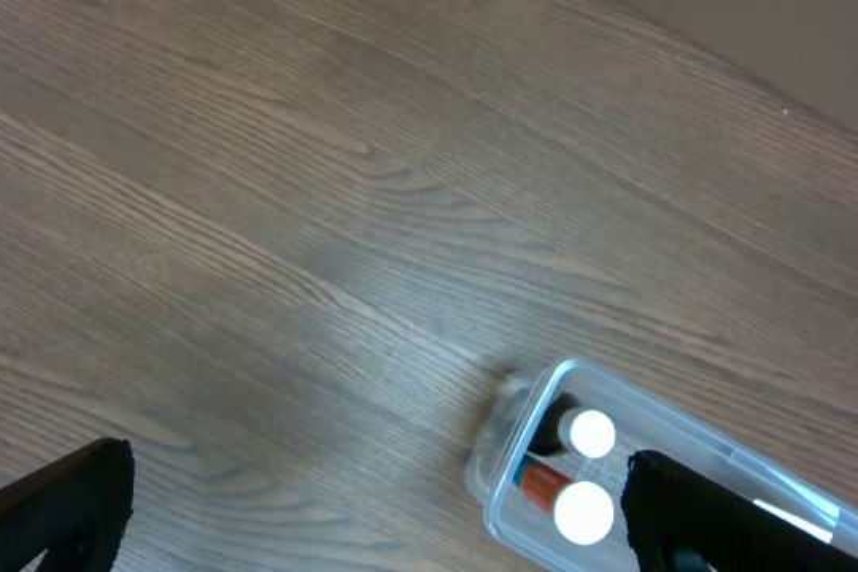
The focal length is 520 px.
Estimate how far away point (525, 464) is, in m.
0.367
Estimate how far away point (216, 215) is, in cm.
42.5
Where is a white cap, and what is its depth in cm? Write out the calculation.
Pixel: (585, 507)
Edges: (553, 513), (614, 513)
Apparent size = 614 - 553 = 61 px
Actual size ≈ 3.4 cm
Distance from the camera = focal length * actual size / apparent size = 520 * 3.4 / 61 = 29.0 cm
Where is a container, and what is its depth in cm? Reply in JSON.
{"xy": [655, 428], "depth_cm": 44.6}
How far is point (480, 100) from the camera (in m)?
0.468
